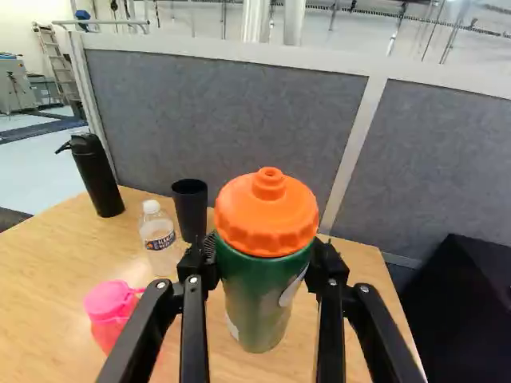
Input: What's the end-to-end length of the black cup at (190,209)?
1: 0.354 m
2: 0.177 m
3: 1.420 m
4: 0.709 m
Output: 2
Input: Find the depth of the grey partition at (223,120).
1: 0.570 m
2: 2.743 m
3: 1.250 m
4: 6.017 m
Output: 1
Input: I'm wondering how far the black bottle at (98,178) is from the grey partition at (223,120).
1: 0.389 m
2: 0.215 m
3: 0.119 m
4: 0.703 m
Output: 1
